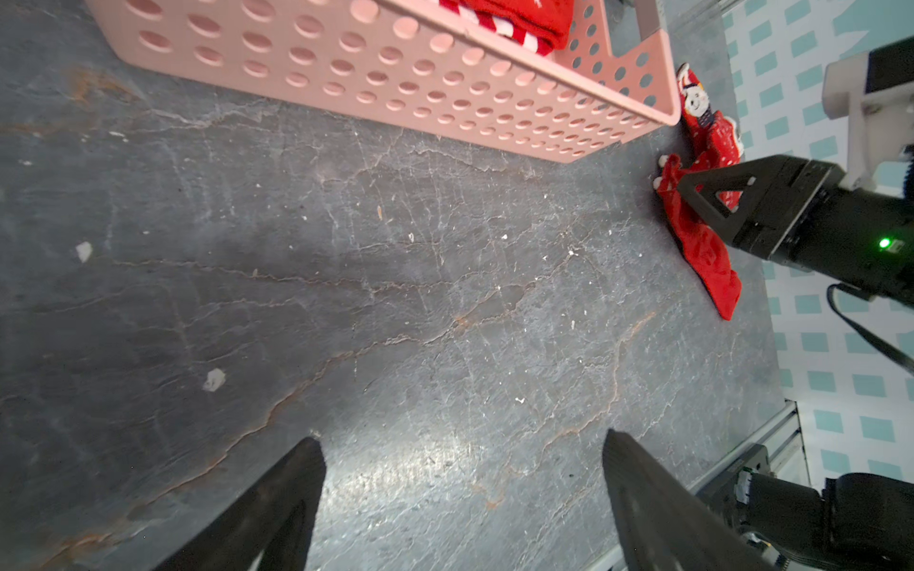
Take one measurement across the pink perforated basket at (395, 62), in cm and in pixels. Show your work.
Real span: about 26.4 cm
Opposite edges: (200, 81), (674, 81)
Apparent span = 674 - 200 = 474 px
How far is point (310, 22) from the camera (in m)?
0.110
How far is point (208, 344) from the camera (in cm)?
12.7
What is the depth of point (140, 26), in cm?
10.5
